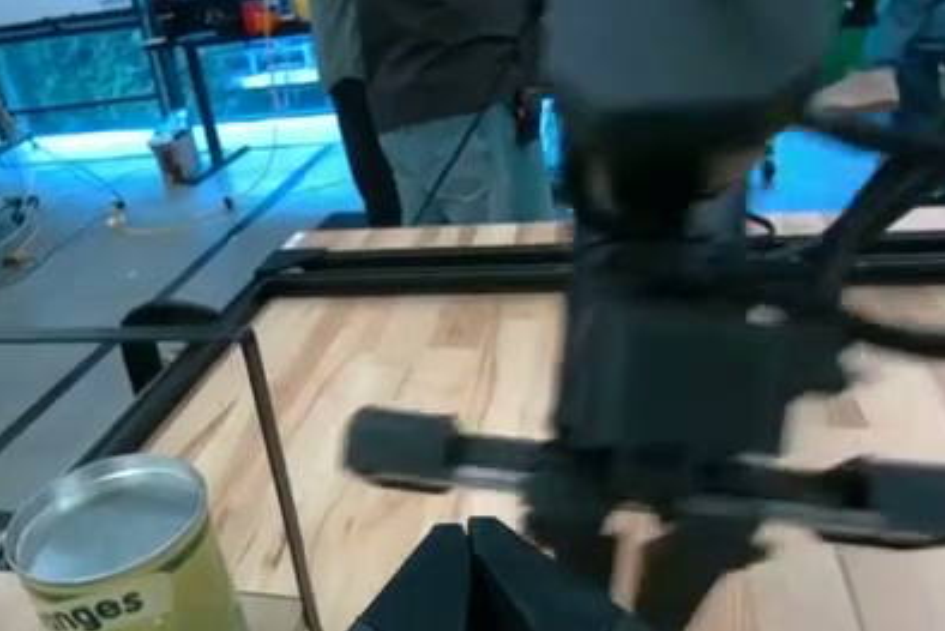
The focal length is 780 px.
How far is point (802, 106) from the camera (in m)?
0.16
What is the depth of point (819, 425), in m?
0.49
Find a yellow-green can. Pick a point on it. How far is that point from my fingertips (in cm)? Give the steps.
Where the fingertips would meet: at (461, 555), depth ≈ 11.0 cm
Yellow-green can: at (123, 579), depth ≈ 23.7 cm
Ahead = object depth − fingertip depth = 23.7 − 11.0 = 12.7 cm
Right of the fingertips ≈ -9.1 cm
Down from the fingertips ≈ 3.0 cm
Distance = √(ahead² + right² + down²) = √(12.7² + (-9.1)² + 3.0²) = 15.9 cm
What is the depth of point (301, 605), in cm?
35.1
